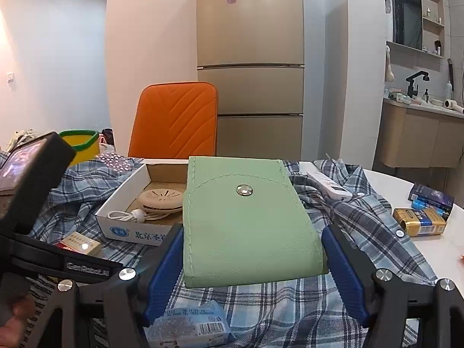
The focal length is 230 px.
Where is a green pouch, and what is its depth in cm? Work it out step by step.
Position in the image: (260, 236)
Opposite edges: (183, 222), (308, 216)
Size in pixels = √((308 - 183)² + (222 - 216)²) = 125 px
True size ≈ 6.9 cm
Distance from the camera = focal length × true size / size in pixels = 230 × 6.9 / 125 = 12.7 cm
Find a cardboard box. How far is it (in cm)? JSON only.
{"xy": [157, 174], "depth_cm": 43.5}
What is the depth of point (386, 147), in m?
1.32
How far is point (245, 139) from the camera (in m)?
1.19
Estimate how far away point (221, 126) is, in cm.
116.6
